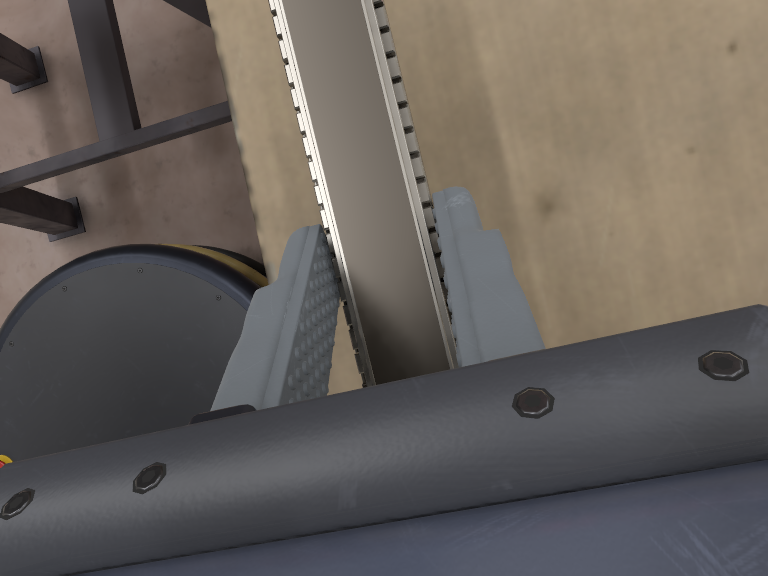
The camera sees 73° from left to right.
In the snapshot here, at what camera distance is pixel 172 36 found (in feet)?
3.359

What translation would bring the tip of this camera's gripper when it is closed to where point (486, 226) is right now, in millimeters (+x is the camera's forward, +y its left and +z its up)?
(62, -42, 10)

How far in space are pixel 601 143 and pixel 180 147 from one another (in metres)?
0.985

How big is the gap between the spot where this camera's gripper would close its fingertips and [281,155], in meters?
0.096

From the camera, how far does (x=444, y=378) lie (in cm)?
6.8

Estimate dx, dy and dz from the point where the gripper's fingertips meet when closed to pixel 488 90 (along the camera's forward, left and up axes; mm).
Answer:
(59, -43, 66)

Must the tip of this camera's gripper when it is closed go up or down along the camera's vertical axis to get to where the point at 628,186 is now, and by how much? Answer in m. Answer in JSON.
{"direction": "up", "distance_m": 0.025}

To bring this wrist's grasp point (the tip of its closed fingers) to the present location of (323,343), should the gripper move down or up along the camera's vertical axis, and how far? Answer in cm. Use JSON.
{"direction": "down", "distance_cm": 2.9}

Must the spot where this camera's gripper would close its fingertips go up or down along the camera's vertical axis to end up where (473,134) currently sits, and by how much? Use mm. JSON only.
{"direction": "up", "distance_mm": 48}

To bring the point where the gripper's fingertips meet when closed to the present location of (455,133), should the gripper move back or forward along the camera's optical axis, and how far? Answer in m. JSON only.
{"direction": "forward", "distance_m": 0.062}

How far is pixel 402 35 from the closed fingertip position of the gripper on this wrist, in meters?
0.111

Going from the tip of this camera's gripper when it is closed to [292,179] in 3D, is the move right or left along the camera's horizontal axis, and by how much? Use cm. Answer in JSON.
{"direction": "left", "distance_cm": 4.1}

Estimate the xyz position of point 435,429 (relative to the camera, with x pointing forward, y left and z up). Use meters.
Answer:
(0.061, -0.006, -0.017)

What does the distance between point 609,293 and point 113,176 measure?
1.087 meters

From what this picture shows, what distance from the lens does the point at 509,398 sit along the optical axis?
62mm

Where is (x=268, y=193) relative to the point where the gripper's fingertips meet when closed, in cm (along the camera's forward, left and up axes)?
(7.5, 5.1, 2.7)

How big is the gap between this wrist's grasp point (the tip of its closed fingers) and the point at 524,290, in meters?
0.085

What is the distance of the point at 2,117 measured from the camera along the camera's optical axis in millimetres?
1089

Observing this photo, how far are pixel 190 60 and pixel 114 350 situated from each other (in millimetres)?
589

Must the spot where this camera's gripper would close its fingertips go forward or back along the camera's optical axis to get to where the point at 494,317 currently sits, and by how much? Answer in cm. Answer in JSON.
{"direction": "back", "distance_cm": 6.1}
